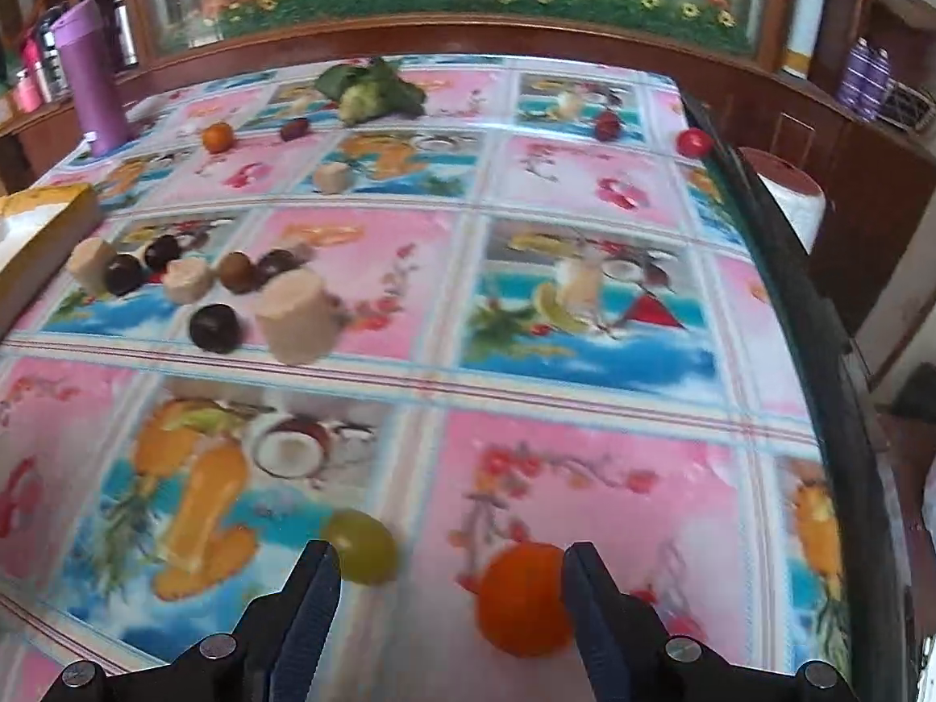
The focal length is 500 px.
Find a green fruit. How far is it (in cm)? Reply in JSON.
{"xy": [365, 545], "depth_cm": 14.9}
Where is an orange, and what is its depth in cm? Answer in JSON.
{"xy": [522, 617], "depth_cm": 13.1}
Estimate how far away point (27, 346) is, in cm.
24.3
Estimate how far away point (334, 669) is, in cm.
14.0
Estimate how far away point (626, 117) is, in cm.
39.5
